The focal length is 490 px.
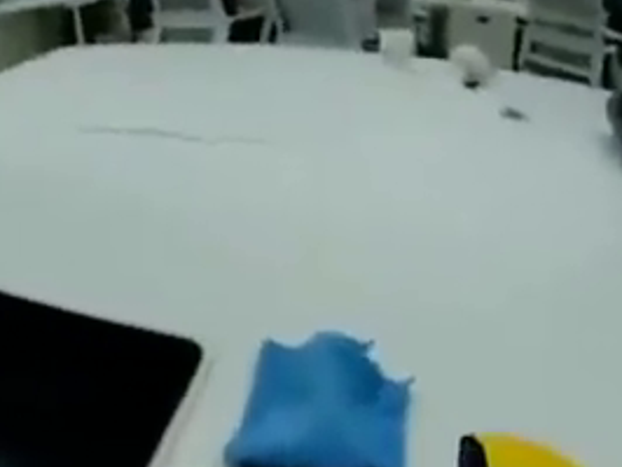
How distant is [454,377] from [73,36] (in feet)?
14.825

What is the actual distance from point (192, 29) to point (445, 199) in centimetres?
214.2

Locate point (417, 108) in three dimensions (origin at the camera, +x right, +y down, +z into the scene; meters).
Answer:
(0.178, -0.196, 0.768)

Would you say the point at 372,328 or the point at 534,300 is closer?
the point at 372,328

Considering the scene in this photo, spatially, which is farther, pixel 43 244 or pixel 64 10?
pixel 64 10

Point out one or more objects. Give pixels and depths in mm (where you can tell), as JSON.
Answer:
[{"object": "bench", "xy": [379, 208], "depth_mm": 479}, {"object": "mirror", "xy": [24, 400]}, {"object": "cleaning cloth", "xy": [323, 414], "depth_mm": 242}]

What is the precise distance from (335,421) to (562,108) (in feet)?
2.828

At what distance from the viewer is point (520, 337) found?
1.098ft

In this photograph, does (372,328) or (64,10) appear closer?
(372,328)

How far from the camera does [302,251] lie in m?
0.410

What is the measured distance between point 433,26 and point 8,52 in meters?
3.347

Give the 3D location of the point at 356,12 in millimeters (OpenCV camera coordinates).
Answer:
(239, -936, 1983)

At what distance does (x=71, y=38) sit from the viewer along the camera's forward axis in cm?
387.7

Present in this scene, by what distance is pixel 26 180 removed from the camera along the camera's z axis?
494 millimetres

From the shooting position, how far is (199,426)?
25.7cm

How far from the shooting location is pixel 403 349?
32.2 cm

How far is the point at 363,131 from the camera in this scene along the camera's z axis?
0.656 meters

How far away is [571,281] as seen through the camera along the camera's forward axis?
39.6 centimetres
